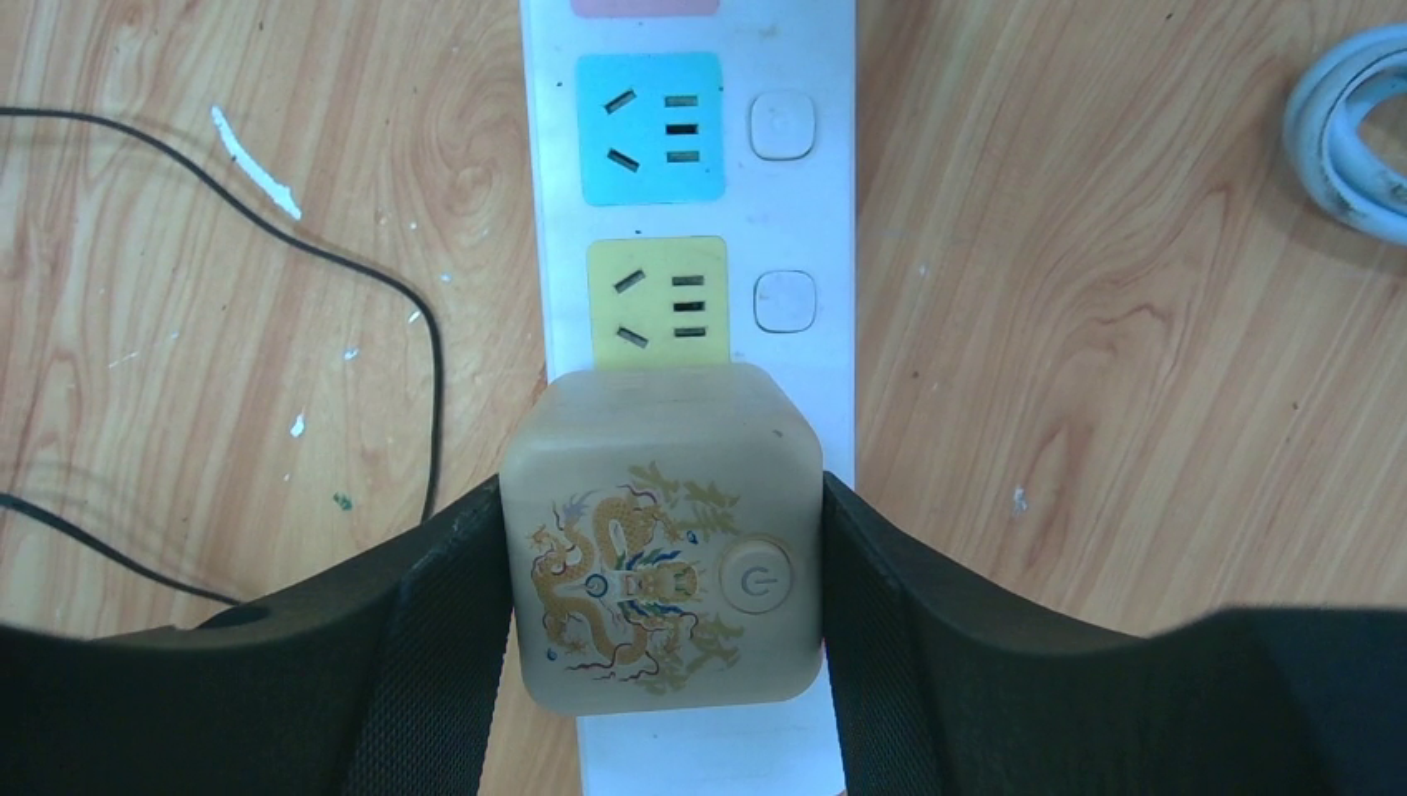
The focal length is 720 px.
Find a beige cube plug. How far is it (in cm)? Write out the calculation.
Position in the image: (661, 463)
Endpoints: (508, 548), (818, 527)
Span in the image = √((818 - 508)² + (548 - 527)²) = 311 px
Physical span ≈ 5.4 cm
Depth = focal length · physical span / span in the image = 720 · 5.4 / 311 = 12.5 cm
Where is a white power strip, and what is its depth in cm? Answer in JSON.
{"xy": [725, 75], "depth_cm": 16.6}
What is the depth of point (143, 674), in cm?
4.7
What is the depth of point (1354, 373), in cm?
22.7
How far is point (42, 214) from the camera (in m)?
0.188
